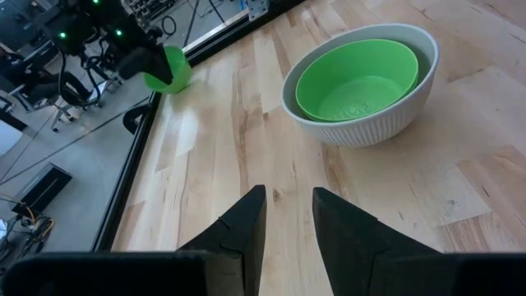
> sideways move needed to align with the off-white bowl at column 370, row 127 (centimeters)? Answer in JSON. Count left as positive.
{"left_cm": -7.9}
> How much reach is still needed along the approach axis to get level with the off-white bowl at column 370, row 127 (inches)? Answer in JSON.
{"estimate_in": 4.8}
